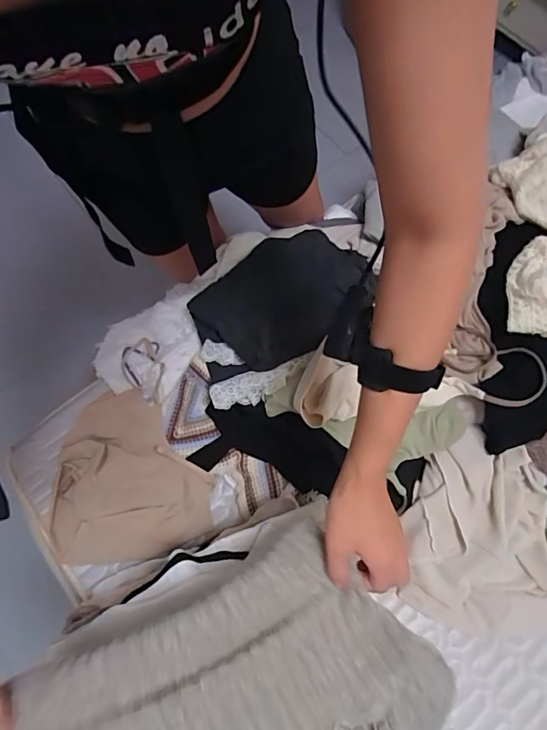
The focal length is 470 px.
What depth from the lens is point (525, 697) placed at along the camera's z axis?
2.225 feet

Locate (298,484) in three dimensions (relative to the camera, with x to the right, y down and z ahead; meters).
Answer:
(0.038, 0.177, 0.699)

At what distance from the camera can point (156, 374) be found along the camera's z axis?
0.794 meters

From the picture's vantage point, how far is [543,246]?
2.248 feet

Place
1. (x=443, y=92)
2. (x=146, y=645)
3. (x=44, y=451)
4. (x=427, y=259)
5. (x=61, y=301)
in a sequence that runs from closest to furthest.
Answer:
(x=443, y=92)
(x=427, y=259)
(x=146, y=645)
(x=44, y=451)
(x=61, y=301)

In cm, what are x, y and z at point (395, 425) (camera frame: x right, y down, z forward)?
(10.0, 5.0, 38.8)

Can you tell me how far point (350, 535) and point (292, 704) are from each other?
0.454ft

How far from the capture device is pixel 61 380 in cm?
135.4

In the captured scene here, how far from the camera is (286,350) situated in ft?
2.275

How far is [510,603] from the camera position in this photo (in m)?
0.674

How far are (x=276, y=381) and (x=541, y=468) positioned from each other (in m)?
0.406

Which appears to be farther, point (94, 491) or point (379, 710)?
point (94, 491)

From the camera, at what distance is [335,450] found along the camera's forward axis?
68.4 centimetres

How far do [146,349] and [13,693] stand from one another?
525 millimetres

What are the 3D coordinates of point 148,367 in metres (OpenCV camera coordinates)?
(-0.214, 0.004, 0.805)

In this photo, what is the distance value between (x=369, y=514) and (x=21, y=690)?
315 millimetres

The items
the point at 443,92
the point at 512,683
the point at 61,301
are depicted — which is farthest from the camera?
the point at 61,301

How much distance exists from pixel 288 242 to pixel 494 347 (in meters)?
0.364

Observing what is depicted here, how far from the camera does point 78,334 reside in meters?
1.459

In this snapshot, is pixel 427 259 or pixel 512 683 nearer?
pixel 427 259

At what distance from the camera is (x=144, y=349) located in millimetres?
817

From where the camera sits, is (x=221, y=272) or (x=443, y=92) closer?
(x=443, y=92)

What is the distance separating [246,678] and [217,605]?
0.190 feet
